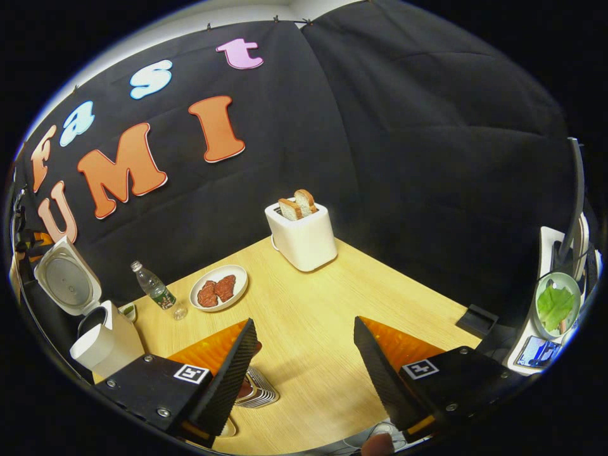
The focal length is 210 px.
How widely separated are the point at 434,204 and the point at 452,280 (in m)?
0.38

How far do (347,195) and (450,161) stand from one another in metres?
0.53

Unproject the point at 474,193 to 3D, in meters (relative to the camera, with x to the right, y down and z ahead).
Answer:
(0.575, -0.137, 0.503)

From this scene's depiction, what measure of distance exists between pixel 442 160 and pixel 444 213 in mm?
223

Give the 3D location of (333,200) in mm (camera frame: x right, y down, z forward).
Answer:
(138, -146, 945)

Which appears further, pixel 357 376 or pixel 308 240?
pixel 308 240

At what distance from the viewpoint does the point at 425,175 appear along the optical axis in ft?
2.08

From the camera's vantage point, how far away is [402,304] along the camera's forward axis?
0.34 m

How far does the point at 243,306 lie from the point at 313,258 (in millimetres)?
231

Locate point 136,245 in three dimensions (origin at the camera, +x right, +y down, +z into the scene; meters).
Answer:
(-0.669, 0.074, 0.611)

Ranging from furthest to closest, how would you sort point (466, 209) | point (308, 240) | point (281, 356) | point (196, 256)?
1. point (196, 256)
2. point (466, 209)
3. point (308, 240)
4. point (281, 356)

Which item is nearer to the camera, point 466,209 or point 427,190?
point 466,209

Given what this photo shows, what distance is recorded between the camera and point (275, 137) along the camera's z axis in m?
0.76

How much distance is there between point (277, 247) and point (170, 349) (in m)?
0.49

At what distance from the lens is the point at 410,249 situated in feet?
2.69

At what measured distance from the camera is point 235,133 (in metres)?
0.68

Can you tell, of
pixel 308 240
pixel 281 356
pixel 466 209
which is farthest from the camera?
pixel 466 209

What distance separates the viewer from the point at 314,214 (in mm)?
477

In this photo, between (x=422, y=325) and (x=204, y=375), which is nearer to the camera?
(x=204, y=375)

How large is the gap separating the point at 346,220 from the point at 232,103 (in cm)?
80.8

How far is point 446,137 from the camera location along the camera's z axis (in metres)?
0.50

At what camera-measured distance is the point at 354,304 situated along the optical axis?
388 mm

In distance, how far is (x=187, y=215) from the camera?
69.7 centimetres
